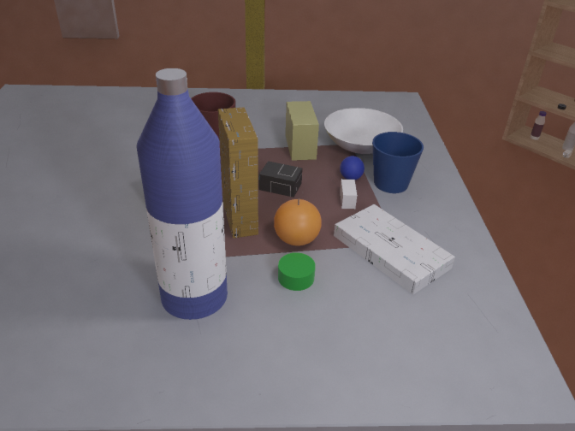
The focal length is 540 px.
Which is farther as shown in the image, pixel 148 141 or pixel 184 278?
pixel 184 278

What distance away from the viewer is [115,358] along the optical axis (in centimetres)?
64.3

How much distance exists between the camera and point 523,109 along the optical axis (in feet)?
8.474

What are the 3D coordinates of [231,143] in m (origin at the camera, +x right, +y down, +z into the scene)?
(-0.075, -0.096, 0.724)

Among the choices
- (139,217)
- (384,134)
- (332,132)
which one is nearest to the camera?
(139,217)

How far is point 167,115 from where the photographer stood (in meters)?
0.545

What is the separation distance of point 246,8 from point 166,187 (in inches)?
73.27

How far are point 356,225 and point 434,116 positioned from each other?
6.996 ft

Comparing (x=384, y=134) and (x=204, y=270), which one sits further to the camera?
(x=384, y=134)

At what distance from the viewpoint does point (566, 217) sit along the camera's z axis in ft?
6.952

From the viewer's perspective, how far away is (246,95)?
4.020ft

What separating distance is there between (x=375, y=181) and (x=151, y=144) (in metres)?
0.486

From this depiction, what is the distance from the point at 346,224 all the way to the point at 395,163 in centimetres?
14.7

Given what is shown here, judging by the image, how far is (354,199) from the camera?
882 millimetres

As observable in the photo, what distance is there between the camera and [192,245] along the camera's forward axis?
621 millimetres

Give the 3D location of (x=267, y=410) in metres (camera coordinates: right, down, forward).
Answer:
(-0.022, 0.213, 0.594)

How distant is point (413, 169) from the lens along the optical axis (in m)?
0.909
